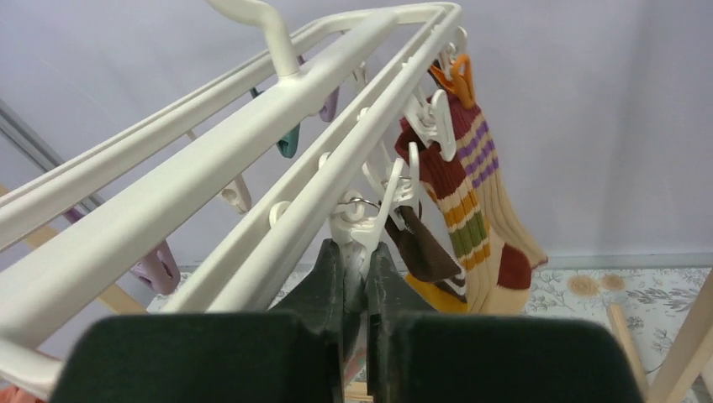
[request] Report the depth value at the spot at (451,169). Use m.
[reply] 0.220m
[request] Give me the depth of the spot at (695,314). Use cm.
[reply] 27.8cm
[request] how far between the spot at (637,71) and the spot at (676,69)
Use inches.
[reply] 1.4in
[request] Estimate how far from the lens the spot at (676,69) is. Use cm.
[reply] 37.8cm
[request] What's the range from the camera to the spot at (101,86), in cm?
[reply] 54.3cm
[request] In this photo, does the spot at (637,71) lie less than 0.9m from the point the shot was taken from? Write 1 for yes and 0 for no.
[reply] 1
